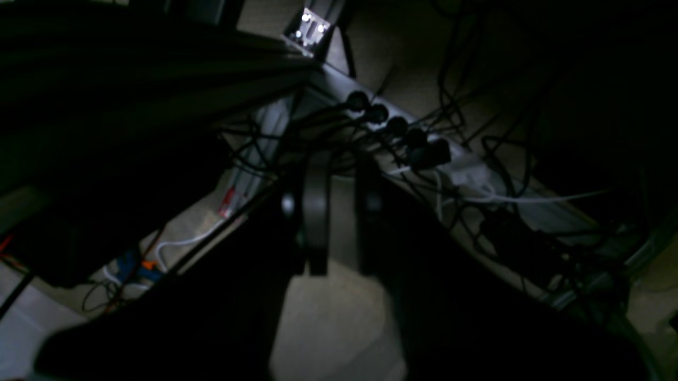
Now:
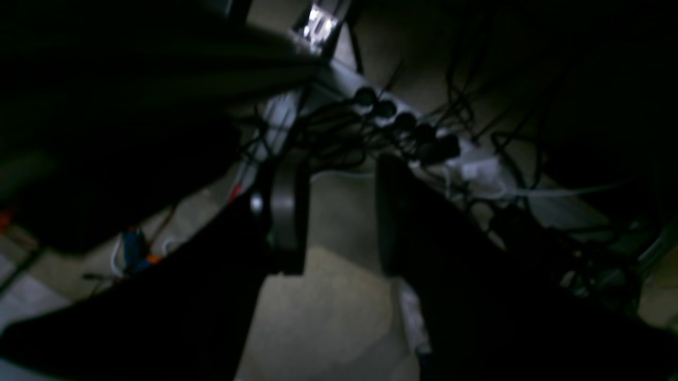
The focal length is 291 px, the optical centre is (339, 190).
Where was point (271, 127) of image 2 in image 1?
[263, 132]
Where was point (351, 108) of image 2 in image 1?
[344, 113]
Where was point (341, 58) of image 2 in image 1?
[334, 62]
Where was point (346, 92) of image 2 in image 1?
[339, 96]
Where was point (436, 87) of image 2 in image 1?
[428, 90]
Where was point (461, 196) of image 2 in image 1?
[452, 199]
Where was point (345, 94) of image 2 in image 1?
[337, 99]
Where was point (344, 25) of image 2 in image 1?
[336, 29]
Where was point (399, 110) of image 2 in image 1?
[391, 115]
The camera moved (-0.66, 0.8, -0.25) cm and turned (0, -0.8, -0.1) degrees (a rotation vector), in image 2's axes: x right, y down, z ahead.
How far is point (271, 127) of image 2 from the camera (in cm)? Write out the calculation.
In image 1: (263, 132)
Lens distortion: small
With the camera's turn undone = (263, 132) rotated by (0, 0.8, 0.1) degrees = (267, 132)
Disparity in y = 132 - 127 = 5 px, too small to triangulate
Estimated depth ~ 59.4 cm
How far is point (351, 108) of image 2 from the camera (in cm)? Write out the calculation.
In image 1: (344, 113)
Lens distortion: small
With the camera's turn undone = (344, 113) rotated by (0, 0.8, 0.1) degrees = (348, 113)
Disparity in y = 113 - 108 = 5 px, too small to triangulate
Estimated depth ~ 55.8 cm
